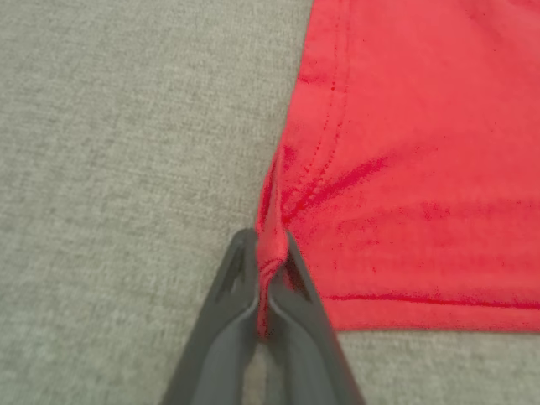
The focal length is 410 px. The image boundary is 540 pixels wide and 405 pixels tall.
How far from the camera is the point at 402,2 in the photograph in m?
0.198

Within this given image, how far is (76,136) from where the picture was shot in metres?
0.111

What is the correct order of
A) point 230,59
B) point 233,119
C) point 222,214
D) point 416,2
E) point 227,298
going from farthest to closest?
point 416,2
point 230,59
point 233,119
point 222,214
point 227,298

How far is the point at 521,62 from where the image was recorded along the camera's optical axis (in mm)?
179

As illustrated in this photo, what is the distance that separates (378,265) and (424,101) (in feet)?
0.252

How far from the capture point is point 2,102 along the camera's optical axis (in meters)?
0.114

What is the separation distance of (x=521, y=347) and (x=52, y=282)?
106 millimetres

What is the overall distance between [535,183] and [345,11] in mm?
106

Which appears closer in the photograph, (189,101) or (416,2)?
(189,101)

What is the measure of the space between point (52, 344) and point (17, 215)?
3.4 cm

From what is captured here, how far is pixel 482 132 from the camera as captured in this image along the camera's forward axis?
0.145 m

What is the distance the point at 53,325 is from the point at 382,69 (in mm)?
140

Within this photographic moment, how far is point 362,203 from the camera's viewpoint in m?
0.114

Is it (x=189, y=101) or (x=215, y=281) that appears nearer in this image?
(x=215, y=281)

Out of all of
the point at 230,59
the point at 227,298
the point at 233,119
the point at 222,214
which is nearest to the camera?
the point at 227,298

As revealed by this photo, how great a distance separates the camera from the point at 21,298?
0.080 metres

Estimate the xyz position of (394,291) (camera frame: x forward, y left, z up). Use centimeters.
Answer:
(9.8, -2.9, -2.1)

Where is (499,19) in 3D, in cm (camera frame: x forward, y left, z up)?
(19.6, -10.7, 8.5)

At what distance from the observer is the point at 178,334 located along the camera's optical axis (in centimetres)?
8.1

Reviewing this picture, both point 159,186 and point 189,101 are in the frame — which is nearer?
point 159,186

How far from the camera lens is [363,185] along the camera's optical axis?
0.119 meters

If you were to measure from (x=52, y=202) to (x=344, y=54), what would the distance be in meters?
0.119

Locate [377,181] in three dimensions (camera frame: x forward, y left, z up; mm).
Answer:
(120, -31, 6)
